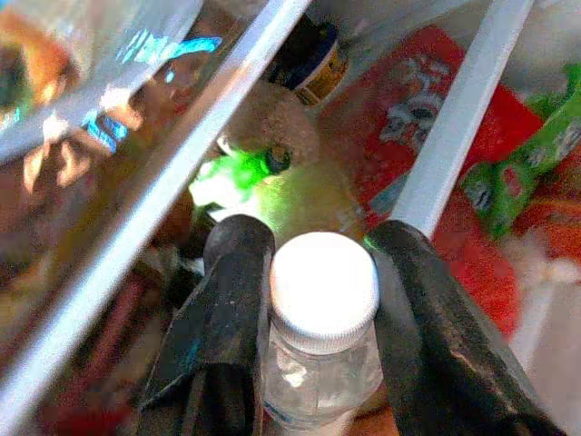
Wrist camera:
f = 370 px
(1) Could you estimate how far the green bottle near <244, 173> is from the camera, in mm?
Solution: 447 mm
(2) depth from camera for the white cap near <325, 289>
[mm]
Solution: 84 mm
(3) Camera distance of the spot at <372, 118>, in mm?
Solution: 441 mm
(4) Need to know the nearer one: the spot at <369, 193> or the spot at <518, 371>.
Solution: The spot at <518, 371>
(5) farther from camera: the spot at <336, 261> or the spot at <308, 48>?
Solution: The spot at <308, 48>
